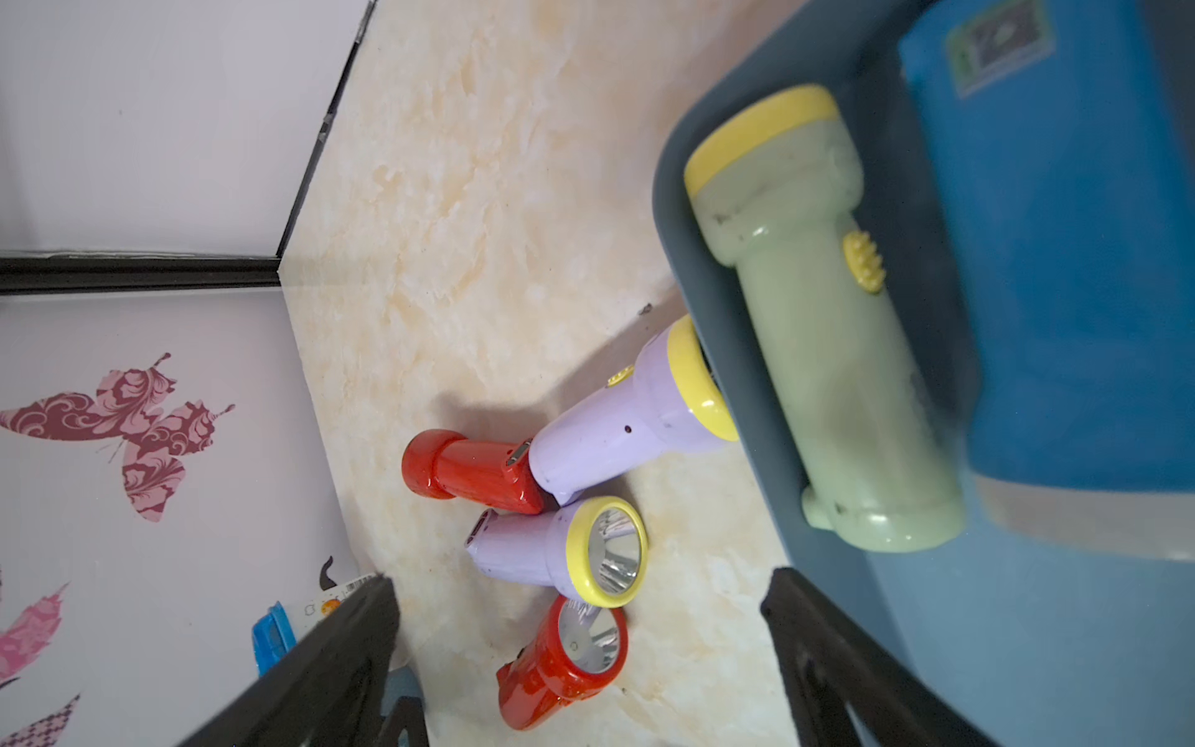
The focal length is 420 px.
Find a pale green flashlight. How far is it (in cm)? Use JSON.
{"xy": [820, 349], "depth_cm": 11.9}
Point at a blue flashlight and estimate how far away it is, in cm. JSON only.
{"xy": [1047, 259], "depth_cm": 8.7}
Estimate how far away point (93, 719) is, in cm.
41.2
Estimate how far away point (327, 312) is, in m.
0.507
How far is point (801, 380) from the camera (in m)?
0.123
